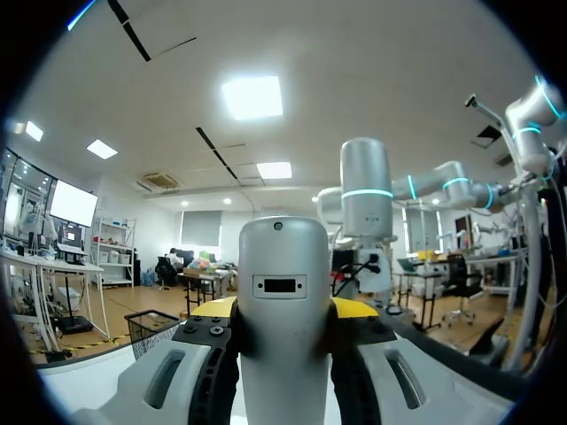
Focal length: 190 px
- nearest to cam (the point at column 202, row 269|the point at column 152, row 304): point at column 202, row 269
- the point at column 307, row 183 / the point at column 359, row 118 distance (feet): 7.3
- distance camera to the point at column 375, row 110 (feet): 6.1
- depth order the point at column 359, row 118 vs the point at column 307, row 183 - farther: point at column 307, row 183
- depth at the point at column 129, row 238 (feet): 11.9
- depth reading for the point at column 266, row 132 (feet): 7.9
